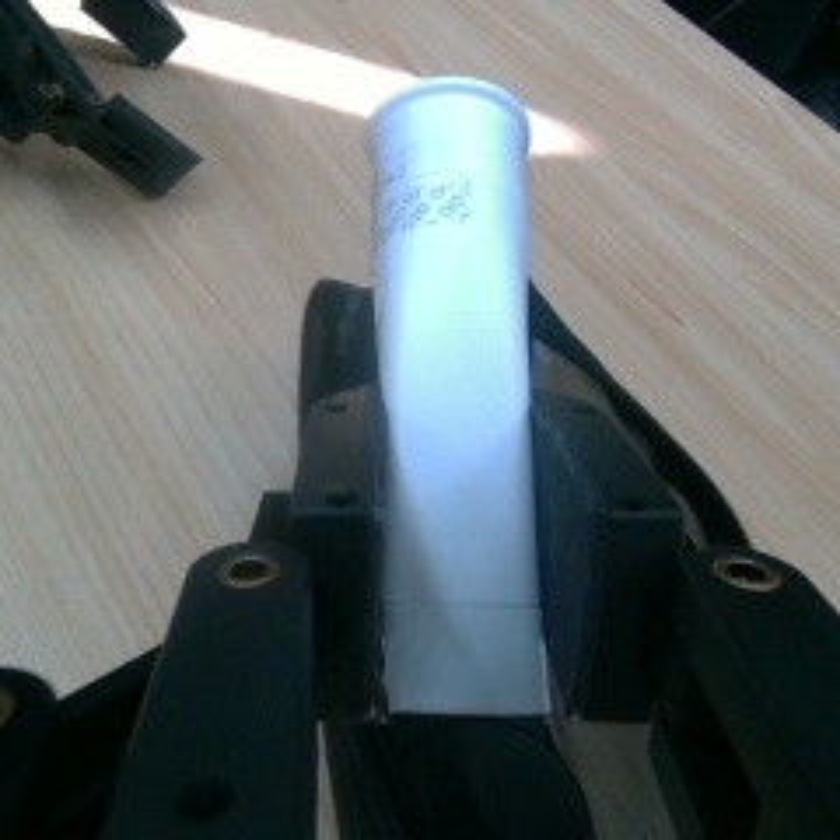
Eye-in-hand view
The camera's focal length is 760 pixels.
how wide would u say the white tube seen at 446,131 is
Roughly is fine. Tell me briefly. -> Best guess: 0.02 m.
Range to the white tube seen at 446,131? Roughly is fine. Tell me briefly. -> 0.12 m from the camera.
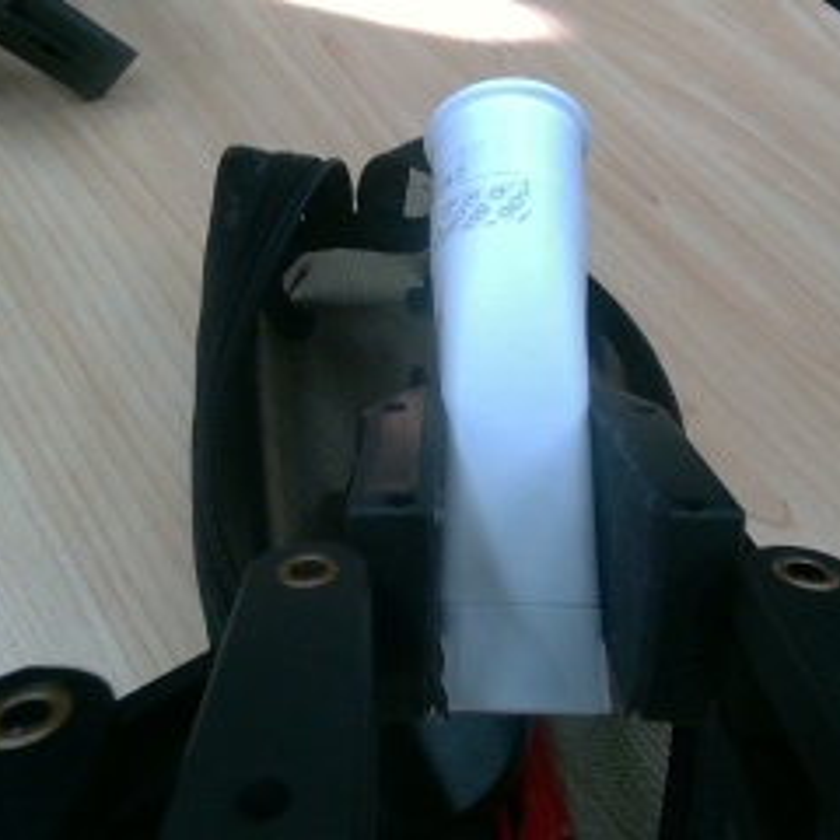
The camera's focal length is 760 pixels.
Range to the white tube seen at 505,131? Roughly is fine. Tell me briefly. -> 0.13 m from the camera.
